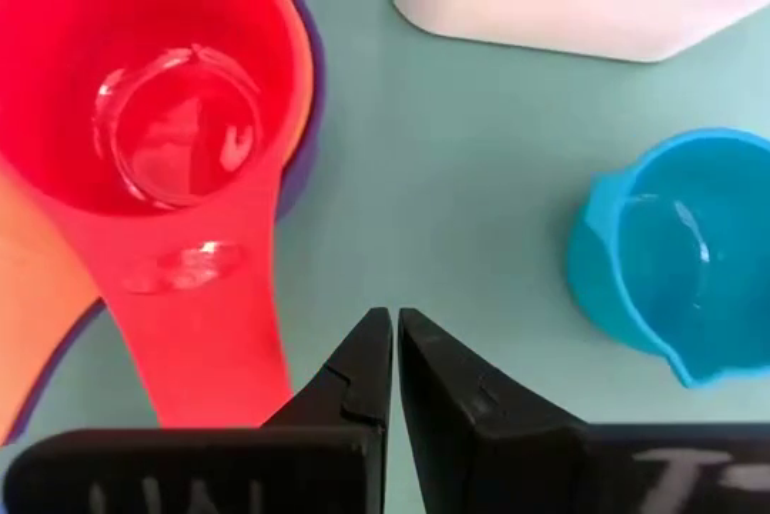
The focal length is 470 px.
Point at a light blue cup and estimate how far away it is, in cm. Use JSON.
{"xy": [693, 247], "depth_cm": 16.9}
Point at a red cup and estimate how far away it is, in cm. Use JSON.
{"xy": [131, 100], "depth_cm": 14.2}
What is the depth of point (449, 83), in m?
0.176
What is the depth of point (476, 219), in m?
0.171
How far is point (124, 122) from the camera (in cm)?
14.2
